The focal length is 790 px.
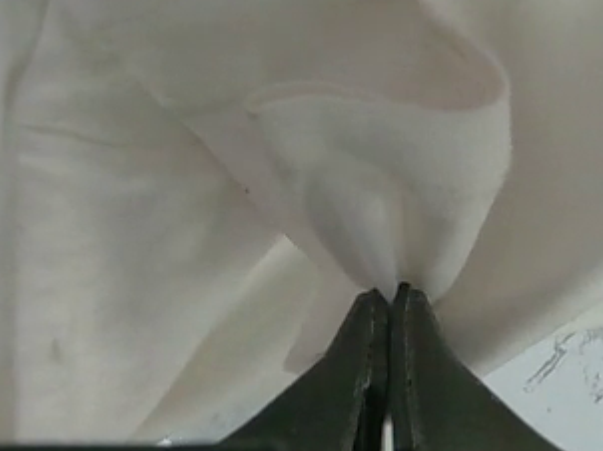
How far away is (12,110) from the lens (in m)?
0.178

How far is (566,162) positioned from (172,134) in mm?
95

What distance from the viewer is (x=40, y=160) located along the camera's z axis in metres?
0.184

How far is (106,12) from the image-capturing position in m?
0.170

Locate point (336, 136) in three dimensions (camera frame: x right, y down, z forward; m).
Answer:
(0.007, -0.018, 0.157)

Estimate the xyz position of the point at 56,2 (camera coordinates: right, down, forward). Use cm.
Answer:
(-5.0, -4.6, 16.8)

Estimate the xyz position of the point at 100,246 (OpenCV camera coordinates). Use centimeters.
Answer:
(-4.7, 0.5, 19.4)

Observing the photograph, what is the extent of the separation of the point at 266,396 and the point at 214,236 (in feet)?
0.178

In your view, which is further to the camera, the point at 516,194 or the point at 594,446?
the point at 594,446

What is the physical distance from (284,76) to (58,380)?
0.309 ft

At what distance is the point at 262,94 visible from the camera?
0.170 meters

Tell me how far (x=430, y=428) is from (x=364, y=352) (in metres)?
0.028

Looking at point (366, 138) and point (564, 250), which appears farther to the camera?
point (564, 250)

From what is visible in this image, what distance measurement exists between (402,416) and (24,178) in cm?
12.6

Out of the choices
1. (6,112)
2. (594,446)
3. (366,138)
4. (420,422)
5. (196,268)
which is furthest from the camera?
(594,446)

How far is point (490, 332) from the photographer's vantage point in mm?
189

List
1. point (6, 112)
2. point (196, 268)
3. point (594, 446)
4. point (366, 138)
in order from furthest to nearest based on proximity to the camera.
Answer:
point (594, 446) → point (196, 268) → point (6, 112) → point (366, 138)

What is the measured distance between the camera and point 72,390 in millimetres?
203

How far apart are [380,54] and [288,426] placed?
108 mm

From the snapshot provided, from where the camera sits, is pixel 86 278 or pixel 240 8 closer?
pixel 240 8

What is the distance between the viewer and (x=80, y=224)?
191 mm

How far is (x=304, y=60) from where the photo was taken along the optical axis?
0.175 metres

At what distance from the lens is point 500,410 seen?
0.088 meters
